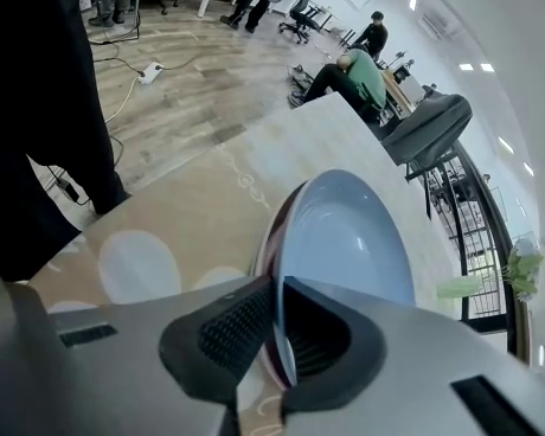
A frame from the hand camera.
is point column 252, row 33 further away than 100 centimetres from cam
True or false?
true
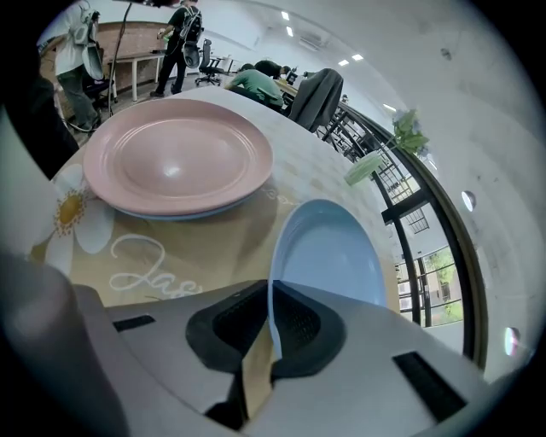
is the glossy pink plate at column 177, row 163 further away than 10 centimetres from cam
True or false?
true
